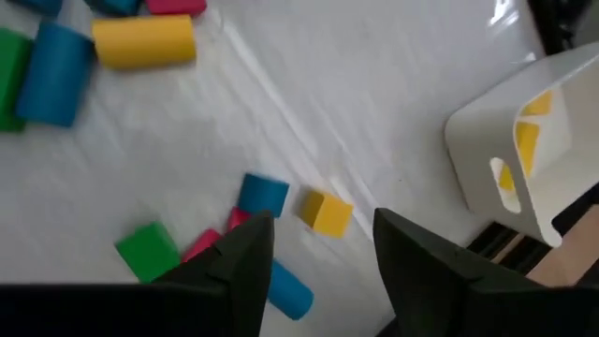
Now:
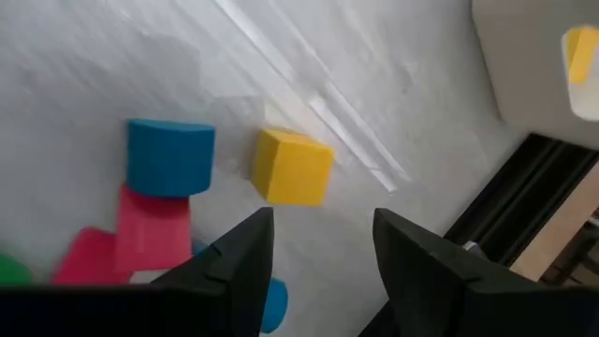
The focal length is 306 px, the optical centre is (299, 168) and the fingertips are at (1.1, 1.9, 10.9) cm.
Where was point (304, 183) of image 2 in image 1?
[335, 222]
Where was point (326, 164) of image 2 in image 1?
[348, 213]
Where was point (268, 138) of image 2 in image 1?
[317, 195]
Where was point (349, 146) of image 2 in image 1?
[361, 208]
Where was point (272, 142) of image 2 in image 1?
[320, 196]
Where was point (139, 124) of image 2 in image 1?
[250, 174]
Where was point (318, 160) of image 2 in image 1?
[344, 210]
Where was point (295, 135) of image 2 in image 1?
[332, 195]
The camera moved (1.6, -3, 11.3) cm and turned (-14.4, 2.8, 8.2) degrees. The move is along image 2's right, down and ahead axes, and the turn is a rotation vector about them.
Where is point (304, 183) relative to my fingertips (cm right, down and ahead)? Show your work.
Match in image 1: (335, 222)
Lens distortion: small
Corrected for the turn = (335, 222) rotated by (14.4, -2.8, -8.2) degrees = (321, 140)
Disparity in y = 140 − 183 = -43 px
Pixels from centre = 140 − 168 = -28 px
Depth = (focal length × move down − pixels from centre × move ahead) / disparity = (306 × (-3) − (-28) × 11.3) / (-43) = (-918 − (-316.4)) / (-43) = -601.6 / (-43) = 14.0 cm
Right of the camera = (x − centre x) × depth / focal length = (304 − 299) × 14.0 / 306 = 0.2 cm
Down from the camera = (y − centre y) × depth / focal length = (183 − 168) × 14.0 / 306 = 0.7 cm
From the fingertips = (right, down, depth) − fingertips = (0.2, 0.7, 14.0) − (1.1, 1.9, 10.9) = (-0.9, -1.2, 3.1) cm
Is that point where the fingertips would close? no
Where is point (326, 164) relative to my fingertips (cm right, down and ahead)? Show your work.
Match in image 1: (348, 213)
Lens distortion: small
Corrected for the turn = (348, 213) rotated by (14.4, -2.8, -8.2) degrees = (333, 130)
Disparity in y = 130 − 164 = -34 px
Pixels from centre = 130 − 168 = -38 px
Depth = (focal length × move down − pixels from centre × move ahead) / disparity = (306 × (-3) − (-38) × 11.3) / (-34) = (-918 − (-429.4)) / (-34) = -488.6 / (-34) = 14.4 cm
Right of the camera = (x − centre x) × depth / focal length = (326 − 299) × 14.4 / 306 = 1.3 cm
Down from the camera = (y − centre y) × depth / focal length = (164 − 168) × 14.4 / 306 = -0.2 cm
From the fingertips = (right, down, depth) − fingertips = (1.3, -0.2, 14.4) − (1.1, 1.9, 10.9) = (0.2, -2.1, 3.5) cm
Is that point where the fingertips would close? no
